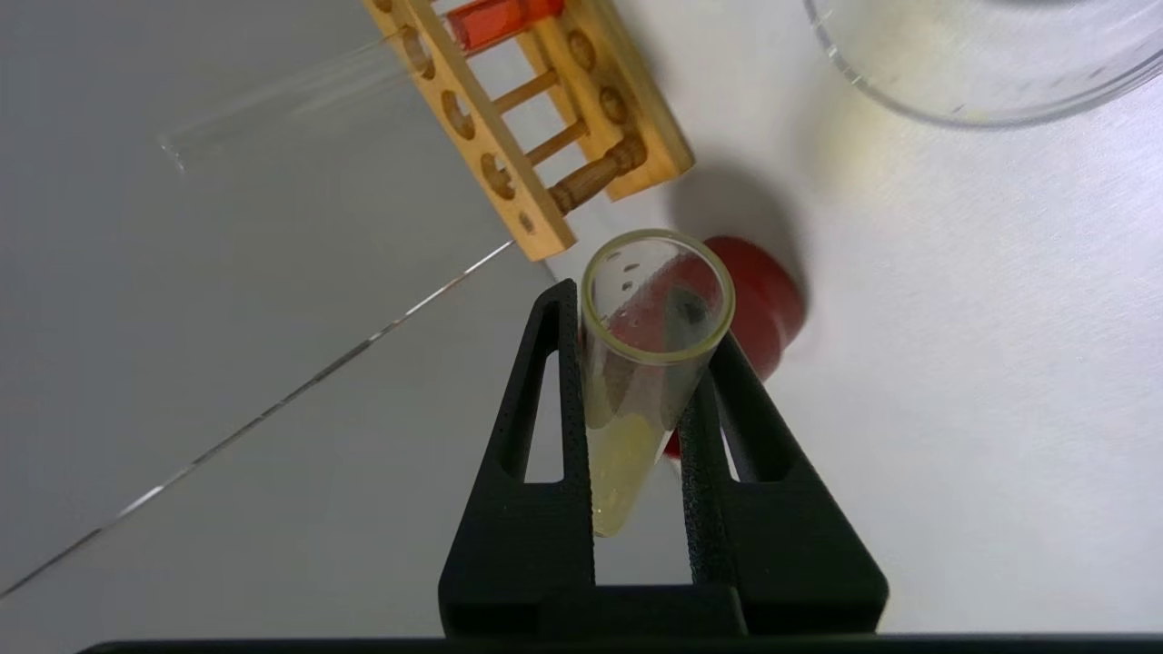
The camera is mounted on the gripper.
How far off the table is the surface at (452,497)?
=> Roughly 17.4 centimeters.
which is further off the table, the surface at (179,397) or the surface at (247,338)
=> The surface at (179,397).
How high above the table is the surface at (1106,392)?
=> Roughly 0.0 centimeters.
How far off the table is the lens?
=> Roughly 19.8 centimeters.
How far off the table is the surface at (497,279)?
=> Roughly 4.4 centimeters.
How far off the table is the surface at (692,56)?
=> Roughly 0.0 centimeters.
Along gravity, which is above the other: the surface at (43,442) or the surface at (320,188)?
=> The surface at (43,442).
